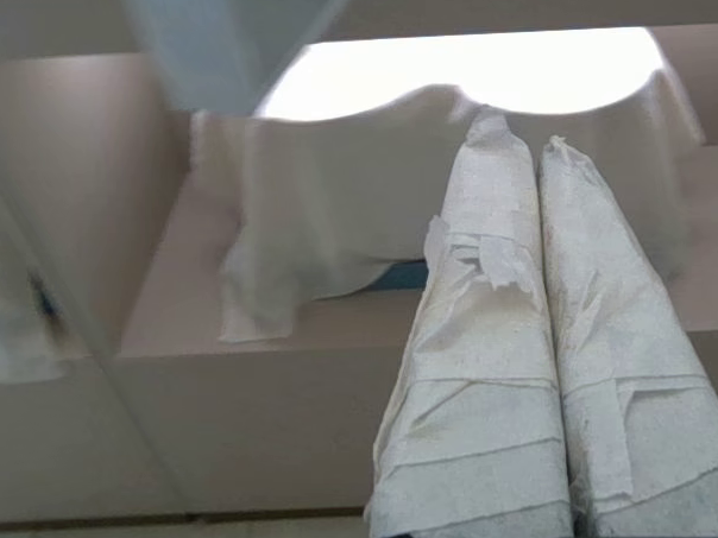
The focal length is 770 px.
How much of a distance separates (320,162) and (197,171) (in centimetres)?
20.4

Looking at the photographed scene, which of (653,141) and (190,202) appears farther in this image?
(190,202)

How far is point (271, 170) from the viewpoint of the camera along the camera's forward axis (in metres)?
0.862

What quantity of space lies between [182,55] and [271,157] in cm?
53.3

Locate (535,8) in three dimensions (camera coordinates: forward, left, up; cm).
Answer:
(59.1, -14.0, 20.7)

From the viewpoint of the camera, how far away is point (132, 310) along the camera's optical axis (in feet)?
3.303

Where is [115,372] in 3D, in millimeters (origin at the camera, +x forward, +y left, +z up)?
(983, 284, -121)

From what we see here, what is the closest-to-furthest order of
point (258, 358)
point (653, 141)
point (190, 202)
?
point (653, 141)
point (258, 358)
point (190, 202)

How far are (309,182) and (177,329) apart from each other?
0.262m

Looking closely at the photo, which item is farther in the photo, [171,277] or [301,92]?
[171,277]

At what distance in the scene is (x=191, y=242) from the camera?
3.520ft

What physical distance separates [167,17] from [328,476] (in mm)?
909

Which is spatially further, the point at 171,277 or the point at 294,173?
the point at 171,277

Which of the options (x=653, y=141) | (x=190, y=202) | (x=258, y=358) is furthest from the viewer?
(x=190, y=202)

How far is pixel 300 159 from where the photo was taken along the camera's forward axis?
84.6 centimetres

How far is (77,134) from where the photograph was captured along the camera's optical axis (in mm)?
892

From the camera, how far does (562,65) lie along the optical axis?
2.641 ft

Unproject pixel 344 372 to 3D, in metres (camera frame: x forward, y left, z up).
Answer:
(0.953, 0.014, -0.123)

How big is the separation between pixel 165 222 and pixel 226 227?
0.088 metres

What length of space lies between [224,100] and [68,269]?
59.6cm

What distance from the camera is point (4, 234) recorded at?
0.956 metres

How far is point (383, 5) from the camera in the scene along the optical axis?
0.601 m

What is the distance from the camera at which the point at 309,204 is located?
87.7cm
